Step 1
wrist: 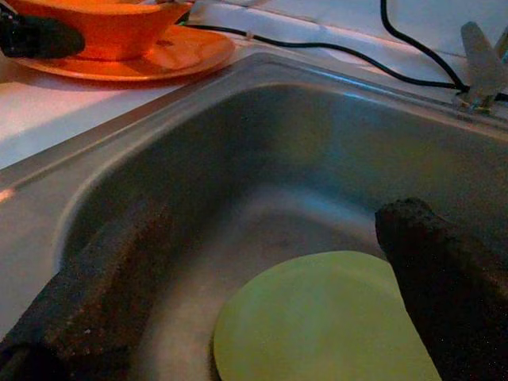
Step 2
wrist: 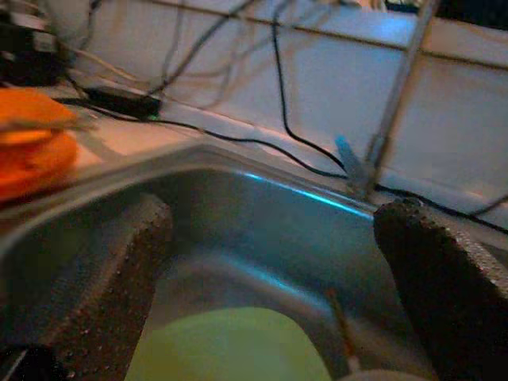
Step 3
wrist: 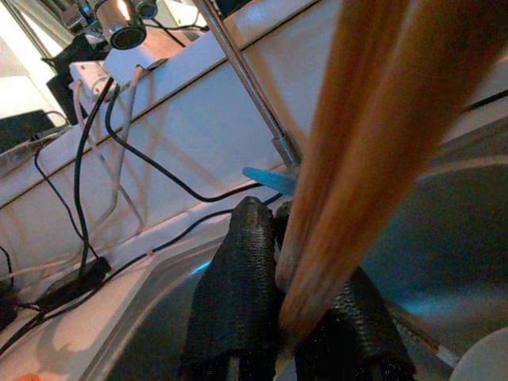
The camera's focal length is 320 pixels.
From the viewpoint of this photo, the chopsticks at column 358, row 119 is 5.3 centimetres away.
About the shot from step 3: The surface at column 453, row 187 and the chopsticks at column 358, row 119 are 31.2 centimetres apart.
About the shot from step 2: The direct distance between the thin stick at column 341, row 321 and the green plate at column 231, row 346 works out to 15.9 centimetres.
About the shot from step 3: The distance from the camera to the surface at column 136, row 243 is 55.0 centimetres.
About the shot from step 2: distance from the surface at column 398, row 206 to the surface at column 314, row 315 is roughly 40.2 centimetres
